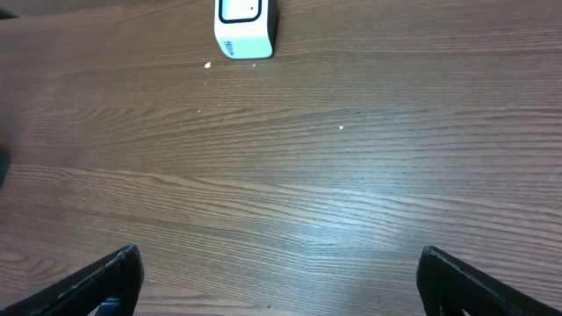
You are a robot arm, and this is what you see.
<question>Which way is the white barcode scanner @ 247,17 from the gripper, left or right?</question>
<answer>left</answer>
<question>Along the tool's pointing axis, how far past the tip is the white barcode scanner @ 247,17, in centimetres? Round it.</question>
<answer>41</answer>
